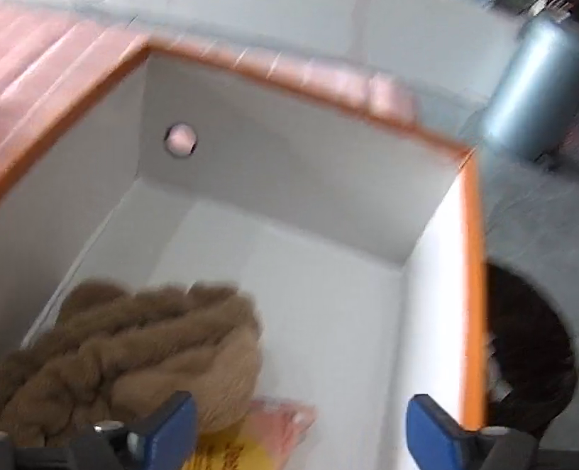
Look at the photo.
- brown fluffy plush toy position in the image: [142, 354]
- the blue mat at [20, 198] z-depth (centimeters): blue mat not visible
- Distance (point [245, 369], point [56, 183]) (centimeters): 13.2
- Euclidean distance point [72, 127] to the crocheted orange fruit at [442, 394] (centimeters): not in frame
